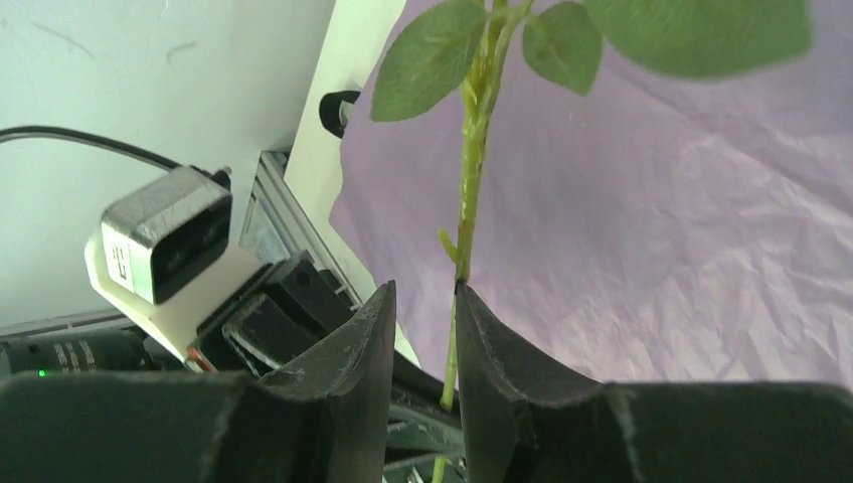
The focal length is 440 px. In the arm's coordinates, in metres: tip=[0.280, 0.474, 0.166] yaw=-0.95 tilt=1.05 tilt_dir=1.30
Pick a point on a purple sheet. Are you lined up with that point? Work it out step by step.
Purple sheet: pixel (665, 244)
Spot straight below the gripper: (616, 244)
Offset right in the picture ≈ 0.026 m
Offset up in the picture ≈ 0.004 m
Picture right, in the arm's axes = (cos(yaw), sin(yaw)) = (cos(-0.95), sin(-0.95)) = (0.582, -0.813)
Picture up, in the arm's axes = (-sin(yaw), cos(yaw)) = (0.813, 0.582)
Move = offset right * picture right + offset up * picture up = 0.026 * (0.582, -0.813) + 0.004 * (0.813, 0.582) = (0.018, -0.019) m
Target = tip + move = (0.280, 0.474) + (0.018, -0.019) = (0.298, 0.455) m
Distance to move = sqrt(0.018^2 + (-0.019)^2) = 0.026 m
Lined up (within 0.02 m)? 0.026 >= 0.02, so no
